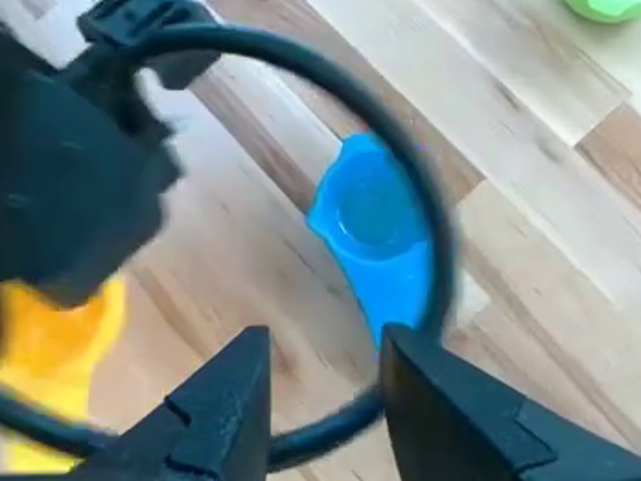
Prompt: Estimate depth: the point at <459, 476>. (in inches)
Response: about 2.9 in

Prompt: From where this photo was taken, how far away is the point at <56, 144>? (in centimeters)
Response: about 15.3 cm

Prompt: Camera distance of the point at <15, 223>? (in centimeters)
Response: about 15.0 cm

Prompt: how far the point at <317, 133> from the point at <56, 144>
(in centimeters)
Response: about 20.9 cm

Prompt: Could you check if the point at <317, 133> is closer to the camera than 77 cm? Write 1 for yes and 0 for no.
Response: 1

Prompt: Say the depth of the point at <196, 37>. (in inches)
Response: about 7.9 in

